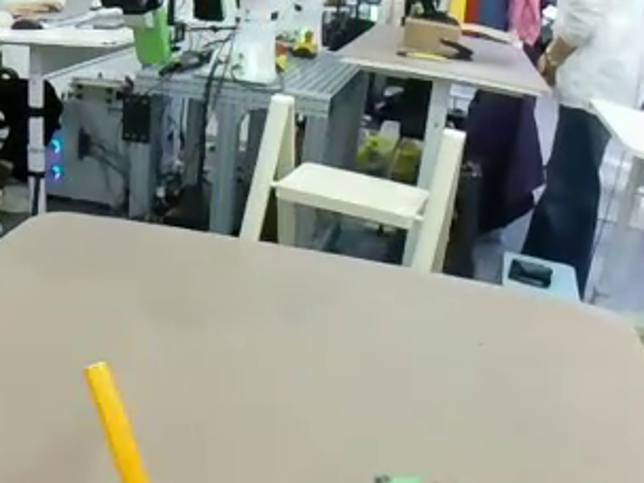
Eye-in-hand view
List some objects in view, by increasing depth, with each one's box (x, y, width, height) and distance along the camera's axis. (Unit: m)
white wooden chair: [239, 95, 225, 178], 1.469 m
blue step stool: [502, 252, 78, 51], 1.774 m
white table: [339, 25, 210, 164], 2.053 m
cardboard box: [400, 19, 62, 38], 2.170 m

